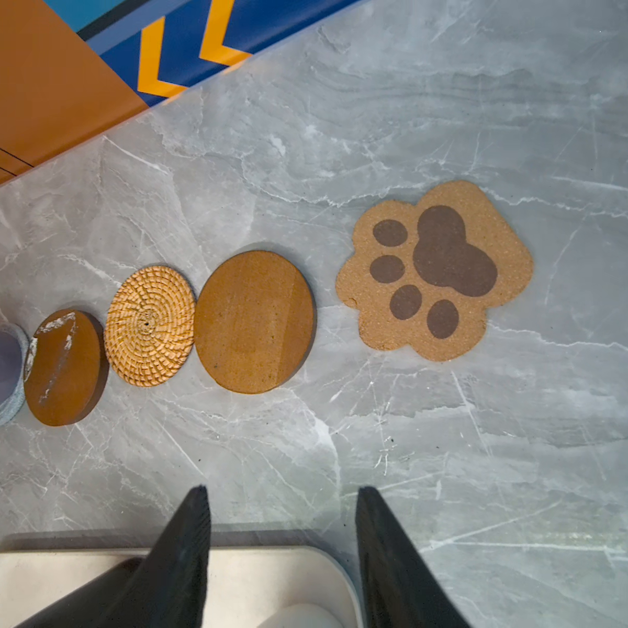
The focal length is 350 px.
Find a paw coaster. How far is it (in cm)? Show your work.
Location: (441, 262)
Endpoints: (375, 205), (480, 339)
Apparent span = sqrt((480 - 375)^2 + (339 - 205)^2) = 170 px
Real span: about 11.6 cm
Depth = focal length * real span / apparent span = 350 * 11.6 / 170 = 23.9 cm
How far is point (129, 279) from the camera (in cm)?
35.2
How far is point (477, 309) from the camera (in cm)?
23.3
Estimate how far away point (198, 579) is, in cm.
8.4
